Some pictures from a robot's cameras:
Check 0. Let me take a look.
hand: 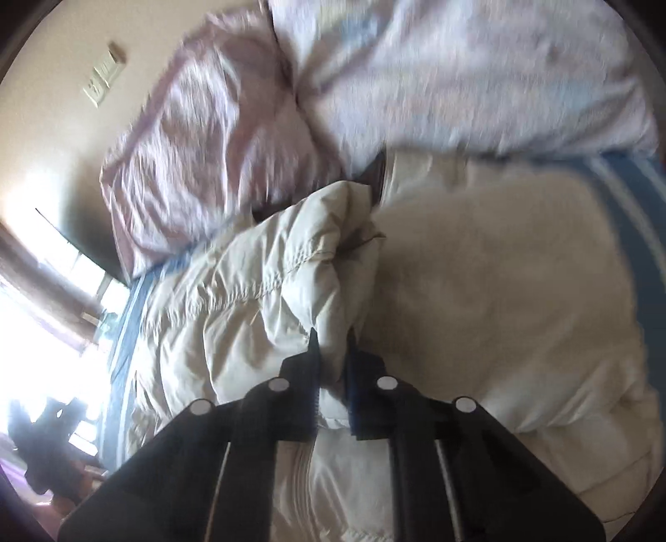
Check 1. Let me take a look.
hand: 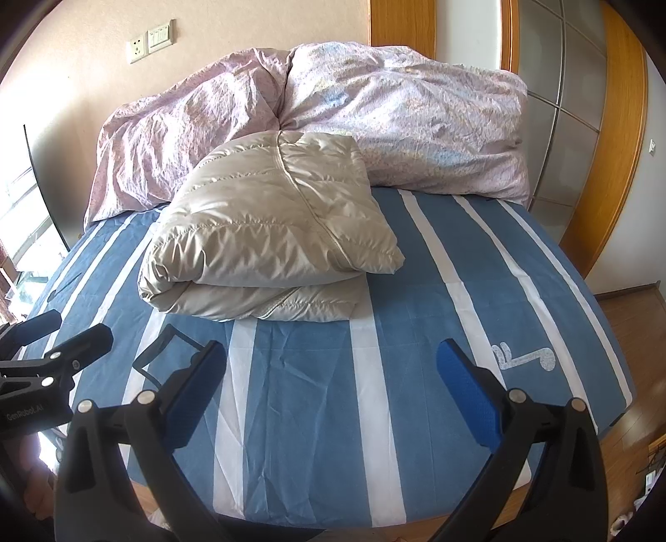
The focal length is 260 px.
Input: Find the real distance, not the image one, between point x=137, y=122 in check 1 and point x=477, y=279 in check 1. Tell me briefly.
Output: 32.4 in or so.
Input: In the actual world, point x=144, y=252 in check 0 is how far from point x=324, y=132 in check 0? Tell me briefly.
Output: Straight line: 17.6 in.
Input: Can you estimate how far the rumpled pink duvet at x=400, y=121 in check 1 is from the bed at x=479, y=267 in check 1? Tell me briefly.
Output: Roughly 12.0 in.
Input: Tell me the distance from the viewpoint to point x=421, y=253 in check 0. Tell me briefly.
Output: Approximately 6.2 in.
